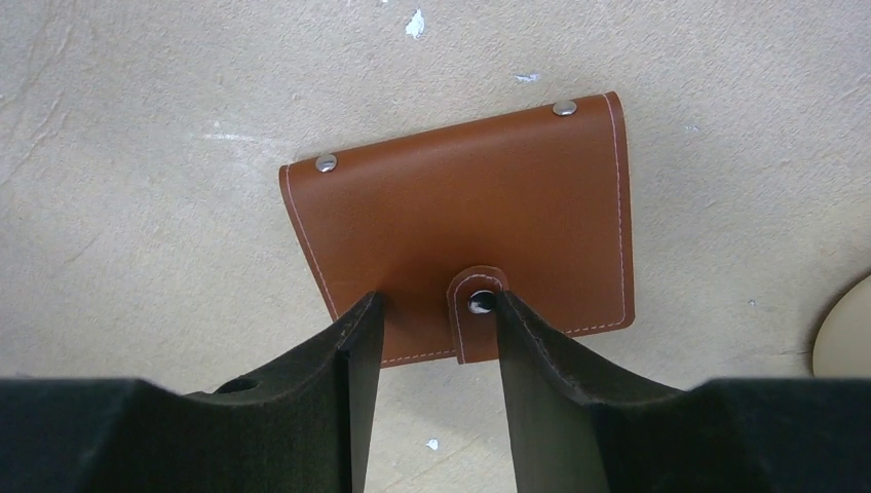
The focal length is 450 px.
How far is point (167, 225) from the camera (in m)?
0.159
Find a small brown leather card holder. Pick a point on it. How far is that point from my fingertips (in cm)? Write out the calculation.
Where the fingertips would meet: at (439, 299), depth ≈ 15.0 cm
Small brown leather card holder: at (449, 213), depth ≈ 14.0 cm
Ahead = object depth − fingertip depth = 14.0 − 15.0 = -1.0 cm
Right of the fingertips ≈ 0.3 cm
Down from the fingertips ≈ -2.8 cm
Total distance = √(ahead² + right² + down²) = √((-1.0)² + 0.3² + (-2.8)²) = 3.0 cm
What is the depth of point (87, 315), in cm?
17.5
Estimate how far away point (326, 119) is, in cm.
14.2
